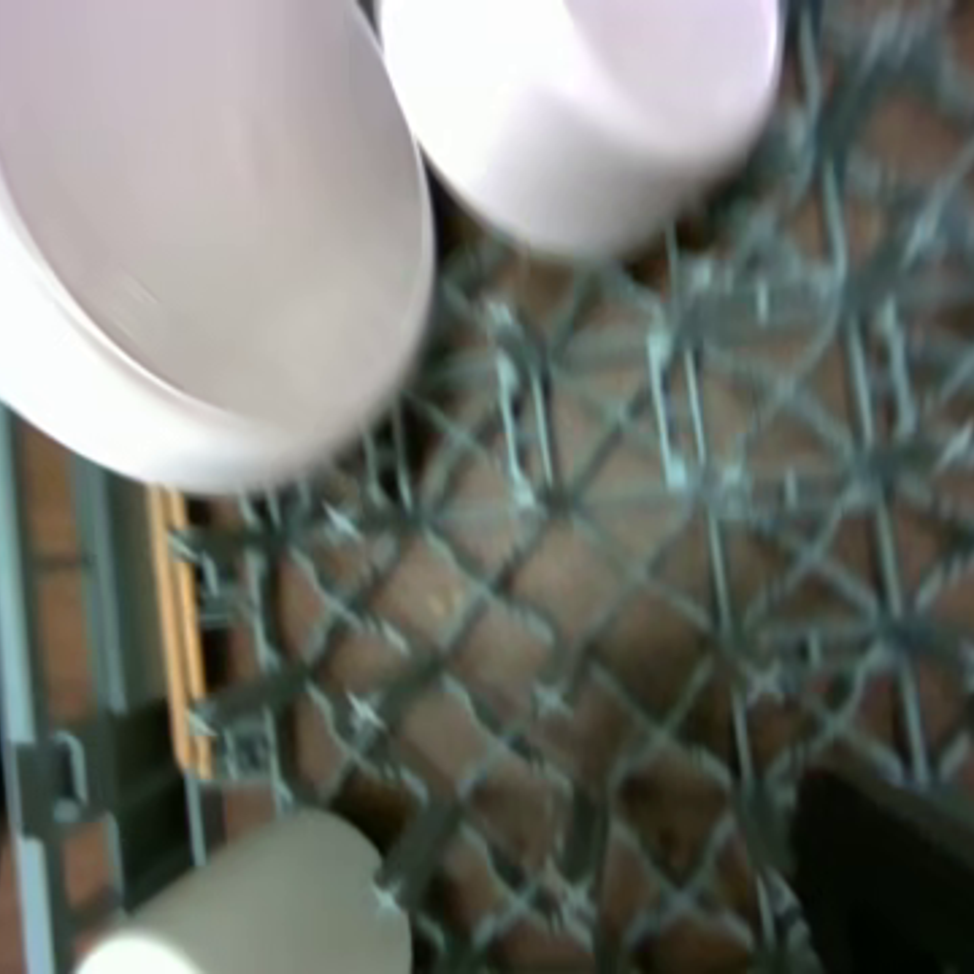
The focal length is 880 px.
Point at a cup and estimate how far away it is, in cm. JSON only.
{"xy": [591, 104], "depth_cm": 21.6}
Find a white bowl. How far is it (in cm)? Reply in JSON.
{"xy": [133, 174], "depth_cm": 20.4}
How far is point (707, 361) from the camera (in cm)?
30.4
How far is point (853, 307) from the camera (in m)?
0.289
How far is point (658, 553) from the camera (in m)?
0.309
